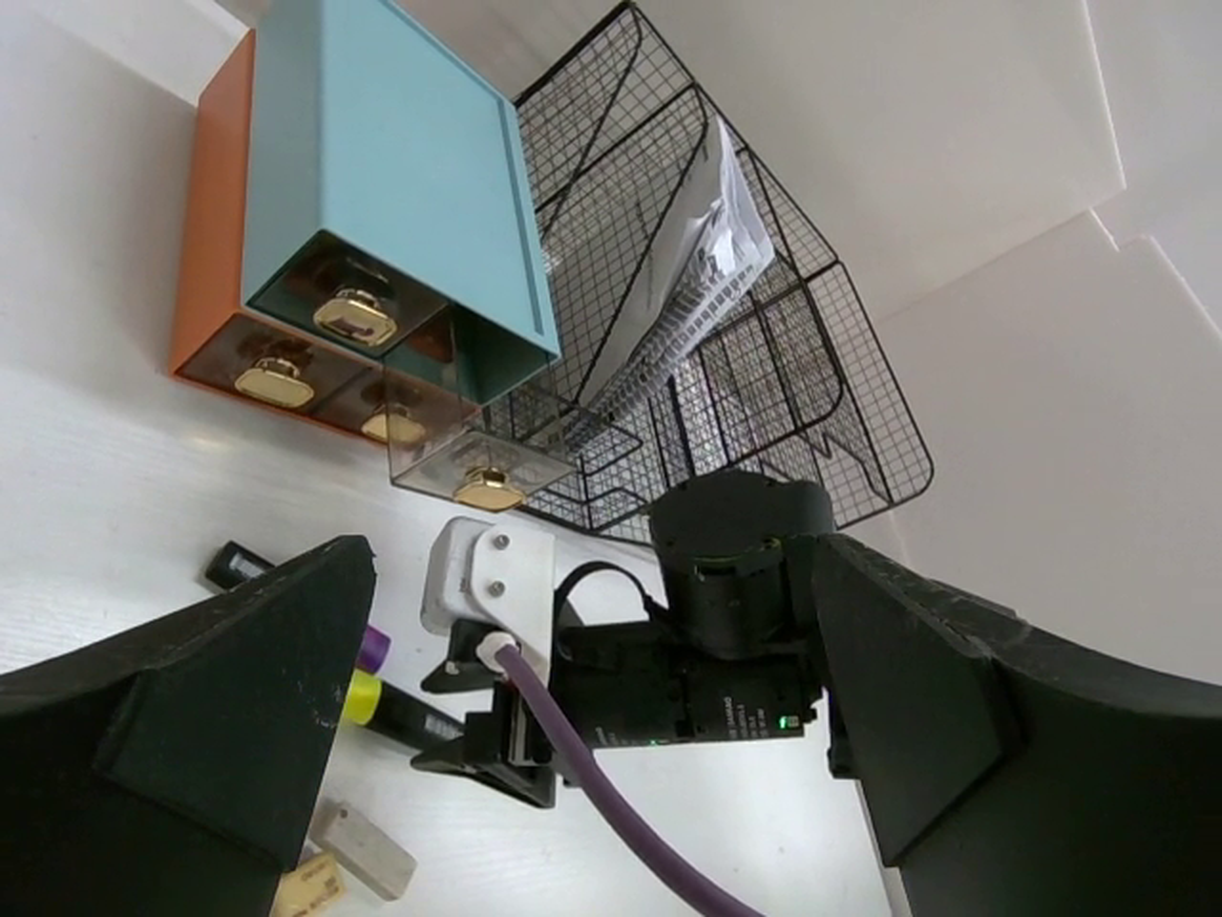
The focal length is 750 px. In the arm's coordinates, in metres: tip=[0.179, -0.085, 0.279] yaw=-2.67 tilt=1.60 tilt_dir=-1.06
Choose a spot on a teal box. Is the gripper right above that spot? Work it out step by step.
Teal box: pixel (392, 234)
Where the gripper would land: (44, 827)
Offset right in the image ≈ -0.010 m (as if seen from straight overhead; perspective puts the point's pixel right of the landing spot)
Offset up in the image ≈ 0.245 m
Image right, in the arm's axes = (cos(yaw), sin(yaw)) = (cos(-2.67), sin(-2.67)) = (-0.891, -0.454)
Image up, in the arm's axes = (-sin(yaw), cos(yaw)) = (0.454, -0.891)
Move = offset right * image right + offset up * image up = -0.010 * (-0.891, -0.454) + 0.245 * (0.454, -0.891) = (0.120, -0.214) m
Target = tip + move = (0.179, -0.085) + (0.120, -0.214) = (0.299, -0.299) m
Length of the move = sqrt(0.120^2 + (-0.214)^2) = 0.245 m
Lined up (within 0.02 m)? 0.245 >= 0.02, so no
